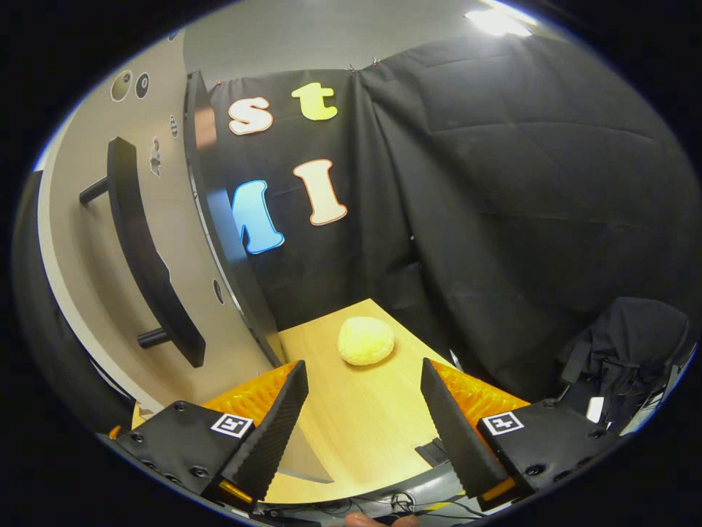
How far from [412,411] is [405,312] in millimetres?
678

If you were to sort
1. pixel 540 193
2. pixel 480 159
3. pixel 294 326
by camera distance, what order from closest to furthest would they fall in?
pixel 540 193
pixel 480 159
pixel 294 326

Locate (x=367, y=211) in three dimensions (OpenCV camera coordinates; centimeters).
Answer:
(7.2, -26.0, 101.0)

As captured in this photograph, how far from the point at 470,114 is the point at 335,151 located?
0.609m

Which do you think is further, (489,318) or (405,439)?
(489,318)

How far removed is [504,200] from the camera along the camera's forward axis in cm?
60.6

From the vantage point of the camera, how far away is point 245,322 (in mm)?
408

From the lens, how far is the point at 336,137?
935 mm

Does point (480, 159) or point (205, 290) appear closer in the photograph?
point (205, 290)

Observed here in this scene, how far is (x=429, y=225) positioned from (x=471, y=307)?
40.1cm

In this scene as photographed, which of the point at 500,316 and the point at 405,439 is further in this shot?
the point at 500,316

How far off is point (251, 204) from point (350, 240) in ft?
1.520

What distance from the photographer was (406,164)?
85.7cm

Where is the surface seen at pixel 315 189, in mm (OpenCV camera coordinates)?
(-151, -351, 931)

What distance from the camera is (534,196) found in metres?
0.520

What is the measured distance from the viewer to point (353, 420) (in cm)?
42.2

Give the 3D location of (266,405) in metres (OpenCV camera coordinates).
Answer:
(-0.043, 0.078, 0.089)

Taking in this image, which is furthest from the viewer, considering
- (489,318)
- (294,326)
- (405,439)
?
(294,326)

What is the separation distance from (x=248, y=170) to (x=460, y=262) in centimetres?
90.9

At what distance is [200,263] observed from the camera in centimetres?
27.5

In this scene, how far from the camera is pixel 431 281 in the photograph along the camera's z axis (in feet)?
3.059

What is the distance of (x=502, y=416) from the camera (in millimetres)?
60

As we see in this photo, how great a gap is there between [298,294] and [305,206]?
0.415 m
